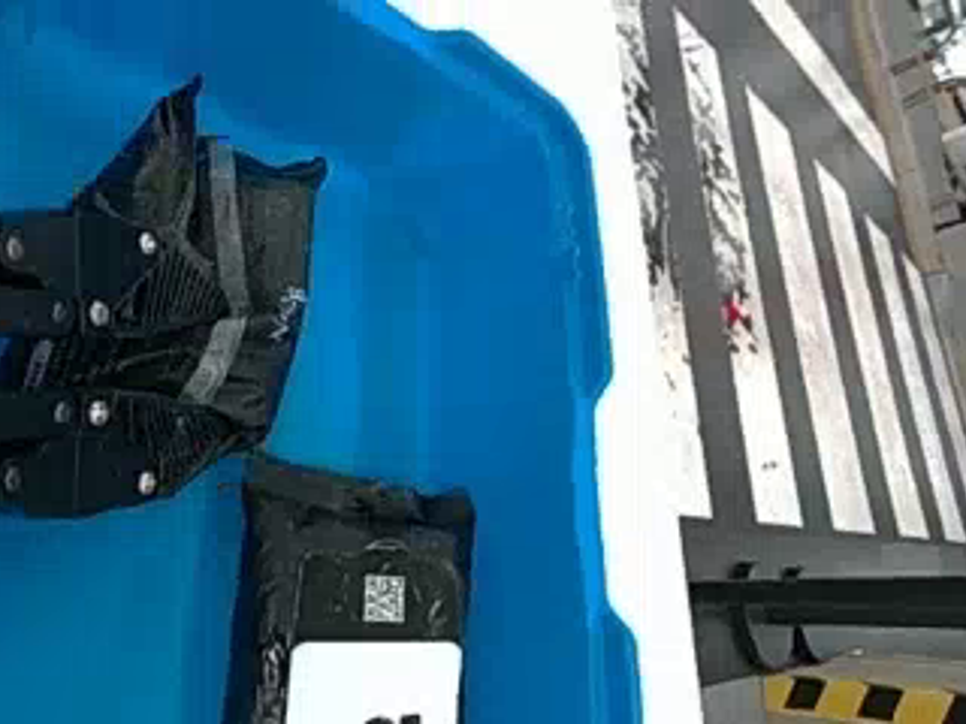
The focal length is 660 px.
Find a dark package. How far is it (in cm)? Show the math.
Position in the image: (357, 544)
Opposite edges: (238, 588), (464, 610)
Size in pixels = sqrt((464 - 238)^2 + (610 - 588)^2) = 227 px
Real size: about 7.1 cm
Depth = focal length * real size / size in pixels = 660 * 7.1 / 227 = 20.6 cm
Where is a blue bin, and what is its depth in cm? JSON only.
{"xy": [61, 625], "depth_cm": 16.2}
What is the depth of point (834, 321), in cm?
298.4
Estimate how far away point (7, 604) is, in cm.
15.6
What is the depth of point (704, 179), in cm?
240.8
